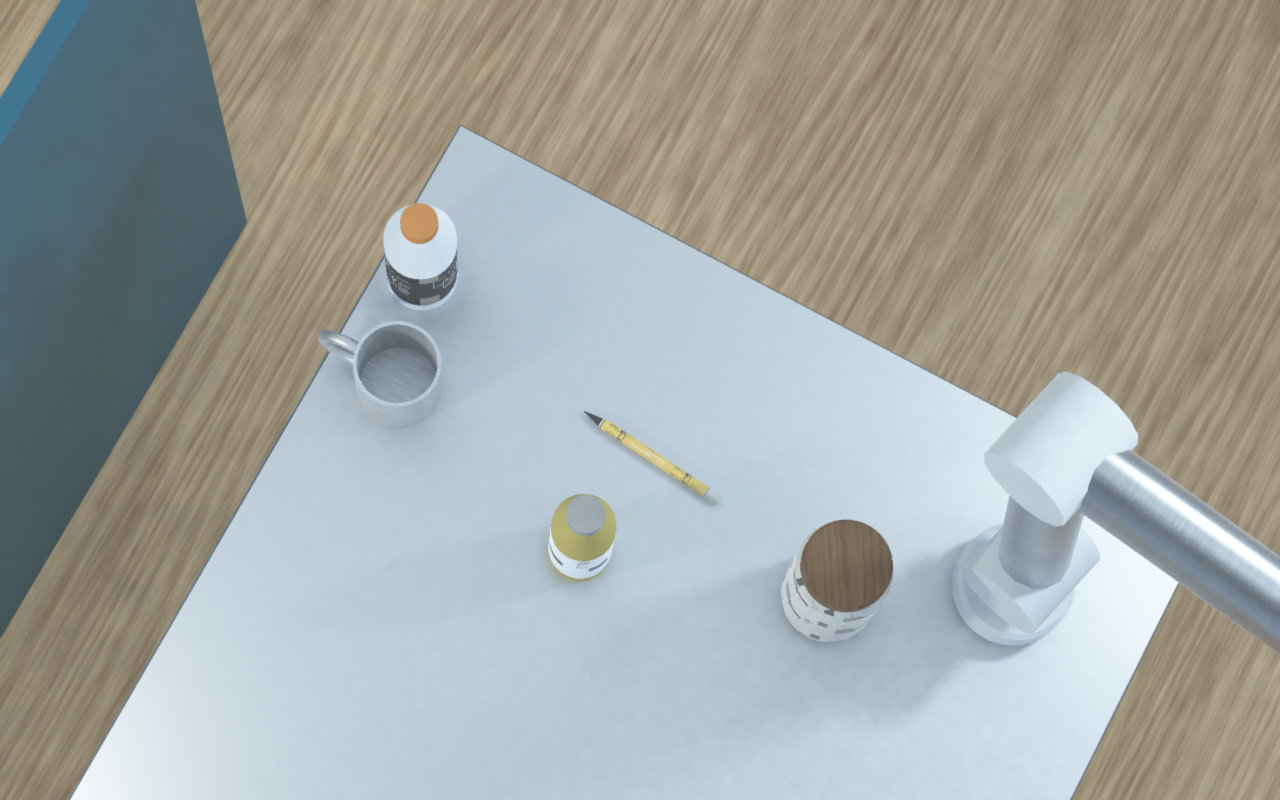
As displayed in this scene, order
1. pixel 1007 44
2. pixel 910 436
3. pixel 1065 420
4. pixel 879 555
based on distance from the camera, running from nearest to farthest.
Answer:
pixel 1065 420 → pixel 879 555 → pixel 910 436 → pixel 1007 44

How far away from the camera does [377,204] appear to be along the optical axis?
345.4cm

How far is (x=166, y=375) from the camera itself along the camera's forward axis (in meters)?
3.397

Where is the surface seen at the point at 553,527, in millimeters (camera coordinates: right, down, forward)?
(-68, 100, 2504)

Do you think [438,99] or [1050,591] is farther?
[438,99]

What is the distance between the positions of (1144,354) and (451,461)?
1097 mm

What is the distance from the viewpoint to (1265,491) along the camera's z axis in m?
3.429

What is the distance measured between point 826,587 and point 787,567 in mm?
150

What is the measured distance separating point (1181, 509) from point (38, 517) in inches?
54.87

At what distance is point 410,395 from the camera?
263.0 centimetres

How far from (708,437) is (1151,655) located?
91.9 centimetres

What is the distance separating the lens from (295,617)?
2.585m

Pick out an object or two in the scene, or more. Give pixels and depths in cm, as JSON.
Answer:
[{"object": "bottle", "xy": [421, 256], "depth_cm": 253.0}, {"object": "mug", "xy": [392, 371], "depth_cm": 263.4}]

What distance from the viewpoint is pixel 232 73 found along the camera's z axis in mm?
3480

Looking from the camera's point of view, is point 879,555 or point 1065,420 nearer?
point 1065,420

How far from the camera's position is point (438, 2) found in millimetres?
3512

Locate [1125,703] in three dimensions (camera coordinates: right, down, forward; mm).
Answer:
(513, 321, 3367)

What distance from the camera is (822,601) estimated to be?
246.7cm
